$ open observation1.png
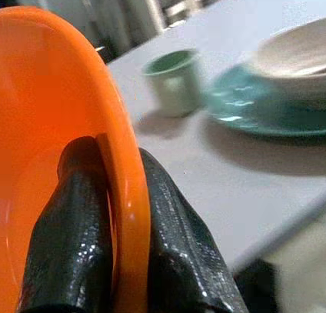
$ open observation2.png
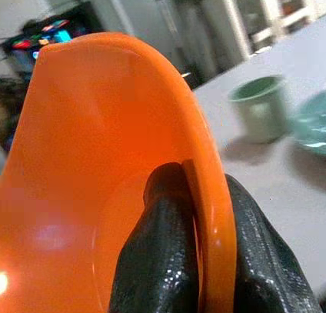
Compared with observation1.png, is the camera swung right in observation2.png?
no
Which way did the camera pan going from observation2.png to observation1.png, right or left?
right
